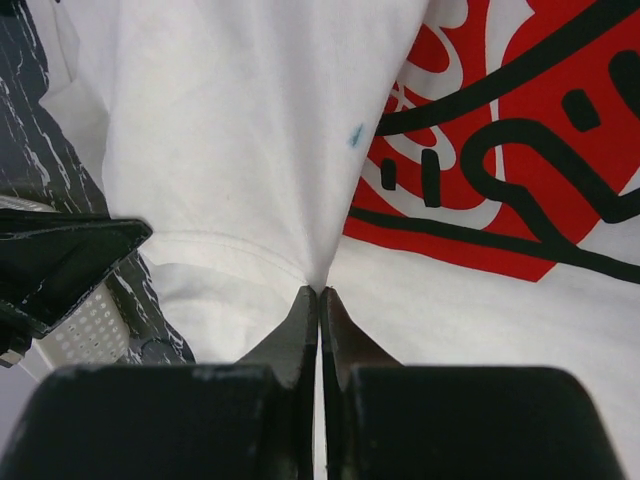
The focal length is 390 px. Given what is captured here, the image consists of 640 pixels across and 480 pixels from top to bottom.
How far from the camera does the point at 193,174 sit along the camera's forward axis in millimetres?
209

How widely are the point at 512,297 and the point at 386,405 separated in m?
0.132

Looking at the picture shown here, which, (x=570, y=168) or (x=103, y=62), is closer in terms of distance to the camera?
(x=570, y=168)

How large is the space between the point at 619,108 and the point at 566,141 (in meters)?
0.014

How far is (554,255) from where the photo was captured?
13.0cm

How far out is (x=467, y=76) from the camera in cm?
12.1

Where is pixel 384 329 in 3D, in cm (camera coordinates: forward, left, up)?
(19.5, -3.0, -4.2)

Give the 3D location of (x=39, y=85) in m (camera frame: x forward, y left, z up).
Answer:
(0.298, 0.219, 0.122)

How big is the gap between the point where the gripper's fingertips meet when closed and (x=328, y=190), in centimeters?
4.2

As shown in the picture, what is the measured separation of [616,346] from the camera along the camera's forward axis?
0.433ft

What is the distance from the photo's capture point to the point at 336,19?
133 mm

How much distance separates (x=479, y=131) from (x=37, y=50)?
0.309 metres

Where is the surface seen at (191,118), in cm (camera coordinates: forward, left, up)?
(19.3, 6.6, 6.2)

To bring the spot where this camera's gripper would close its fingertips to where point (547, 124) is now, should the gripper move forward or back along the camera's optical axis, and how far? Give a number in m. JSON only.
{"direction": "back", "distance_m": 0.035}

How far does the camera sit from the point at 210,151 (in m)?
0.196

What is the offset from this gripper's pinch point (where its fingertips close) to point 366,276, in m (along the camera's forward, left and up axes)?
(0.036, -0.022, 0.004)

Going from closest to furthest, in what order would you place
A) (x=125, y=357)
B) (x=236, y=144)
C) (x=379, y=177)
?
(x=379, y=177), (x=236, y=144), (x=125, y=357)

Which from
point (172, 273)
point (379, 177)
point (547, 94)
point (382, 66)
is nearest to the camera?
point (547, 94)

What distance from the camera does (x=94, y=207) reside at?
1.136ft

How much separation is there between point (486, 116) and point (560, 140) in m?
0.023

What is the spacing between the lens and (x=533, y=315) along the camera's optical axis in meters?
0.145

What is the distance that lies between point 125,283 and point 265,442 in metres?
0.402

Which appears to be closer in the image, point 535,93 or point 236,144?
point 535,93

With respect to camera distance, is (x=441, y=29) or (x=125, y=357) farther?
(x=125, y=357)

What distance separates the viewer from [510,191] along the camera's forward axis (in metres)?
0.129

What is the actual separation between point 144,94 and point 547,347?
8.64 inches

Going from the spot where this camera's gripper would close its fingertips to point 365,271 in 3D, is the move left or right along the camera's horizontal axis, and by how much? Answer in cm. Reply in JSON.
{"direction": "right", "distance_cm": 2.1}
